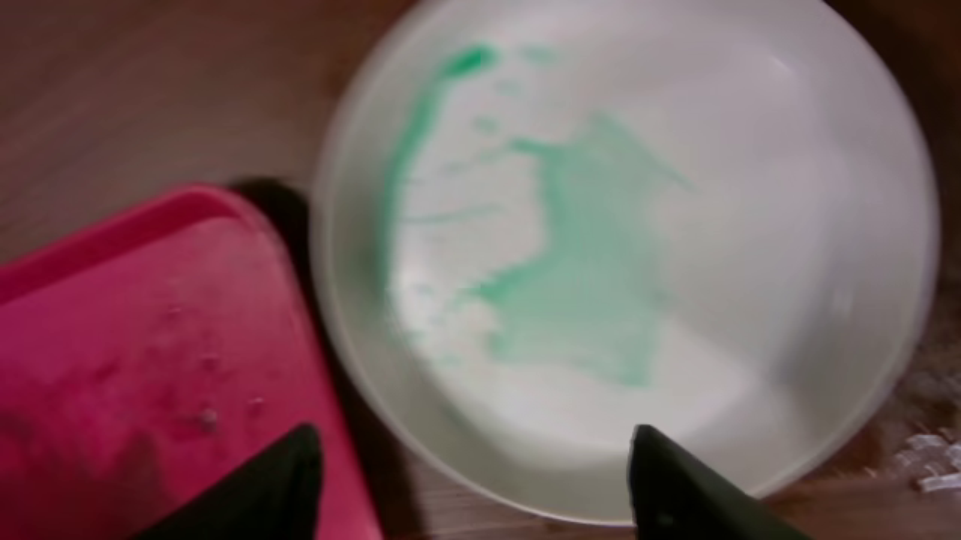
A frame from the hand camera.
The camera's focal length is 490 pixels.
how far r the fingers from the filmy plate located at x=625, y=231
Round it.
The filmy plate located at x=625, y=231 is 4 in away.
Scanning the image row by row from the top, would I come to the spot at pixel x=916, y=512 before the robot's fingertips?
No.
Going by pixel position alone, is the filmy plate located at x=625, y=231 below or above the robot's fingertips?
The filmy plate located at x=625, y=231 appears above the robot's fingertips in the image.
